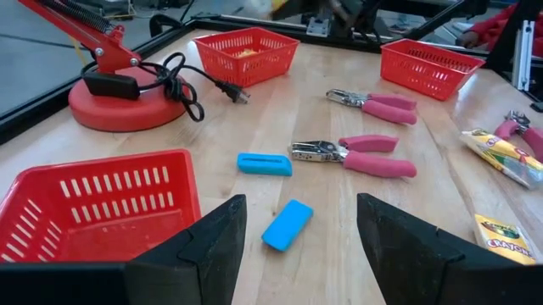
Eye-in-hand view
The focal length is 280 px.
the eraser seen at <283, 230> width across = 0.022 m
closer to viewer the eraser seen at <283, 230> vs the yellow packet seen at <510, 159> = The eraser
